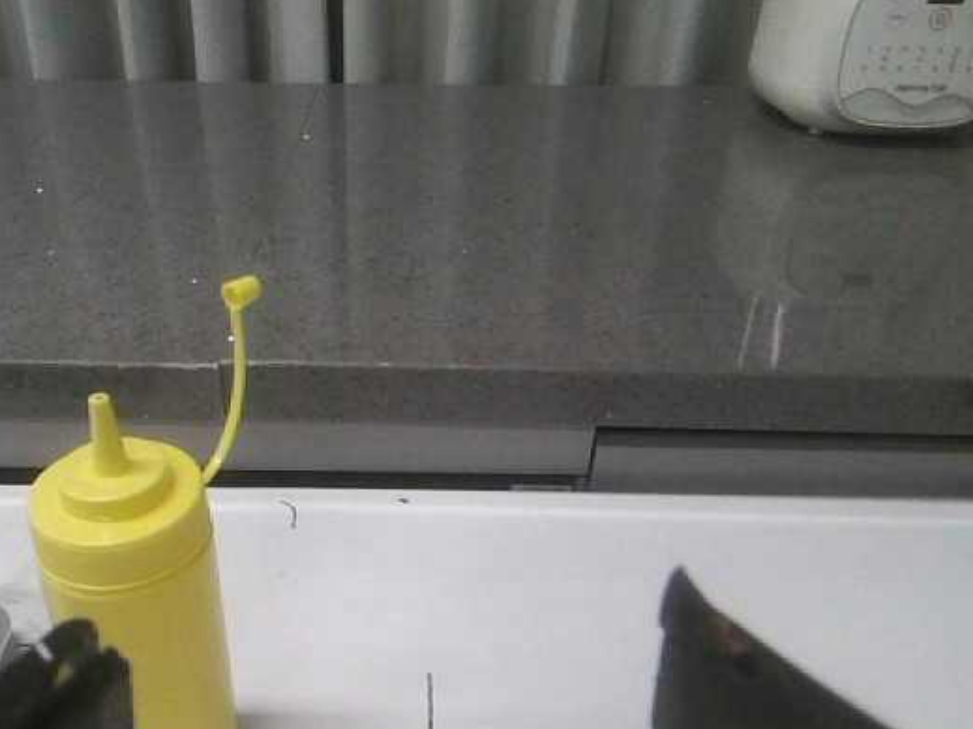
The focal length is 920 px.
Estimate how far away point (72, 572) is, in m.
0.31
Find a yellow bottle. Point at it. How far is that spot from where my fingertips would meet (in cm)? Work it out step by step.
Where the fingertips would meet: at (390, 679), depth ~ 11.7 cm
Yellow bottle: at (120, 514), depth ~ 30.6 cm
Ahead = object depth - fingertip depth = 30.6 - 11.7 = 18.9 cm
Right of the fingertips ~ -8.4 cm
Down from the fingertips ~ -0.3 cm
Total distance = sqrt(ahead**2 + right**2 + down**2) = sqrt(18.9**2 + (-8.4)**2 + (-0.3)**2) = 20.7 cm
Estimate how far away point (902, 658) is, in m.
0.47
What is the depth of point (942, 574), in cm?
51.9
